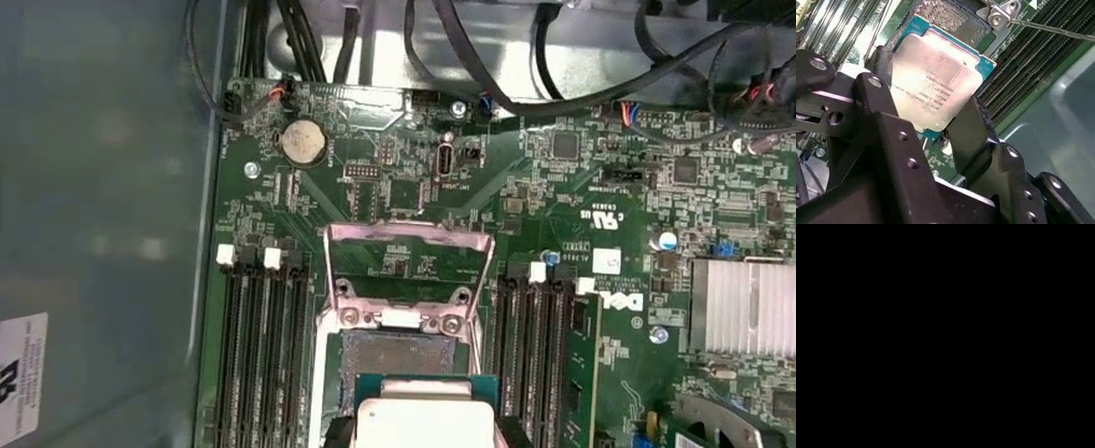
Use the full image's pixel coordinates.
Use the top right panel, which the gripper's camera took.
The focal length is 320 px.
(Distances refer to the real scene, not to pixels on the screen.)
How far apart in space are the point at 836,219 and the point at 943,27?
166mm

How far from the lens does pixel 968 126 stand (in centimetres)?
15.0

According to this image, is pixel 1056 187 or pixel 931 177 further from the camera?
pixel 1056 187

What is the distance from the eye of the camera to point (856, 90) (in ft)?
0.36

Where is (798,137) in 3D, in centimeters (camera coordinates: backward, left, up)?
(-9.9, 4.9, -0.8)

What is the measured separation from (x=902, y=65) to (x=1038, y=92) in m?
0.13

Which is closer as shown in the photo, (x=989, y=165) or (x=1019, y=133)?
(x=989, y=165)

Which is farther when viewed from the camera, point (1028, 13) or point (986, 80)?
point (986, 80)

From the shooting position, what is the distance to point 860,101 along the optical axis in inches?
4.04

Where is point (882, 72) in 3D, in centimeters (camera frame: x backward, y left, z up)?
(-12.7, 2.6, 1.6)

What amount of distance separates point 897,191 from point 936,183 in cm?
1.3

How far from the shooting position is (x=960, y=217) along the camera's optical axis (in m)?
0.09

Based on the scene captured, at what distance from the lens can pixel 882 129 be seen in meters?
0.09

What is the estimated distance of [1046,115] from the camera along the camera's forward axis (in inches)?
9.25

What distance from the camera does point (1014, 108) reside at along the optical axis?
248 mm

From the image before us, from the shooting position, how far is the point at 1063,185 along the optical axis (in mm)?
126

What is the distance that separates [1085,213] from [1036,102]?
14.1 cm
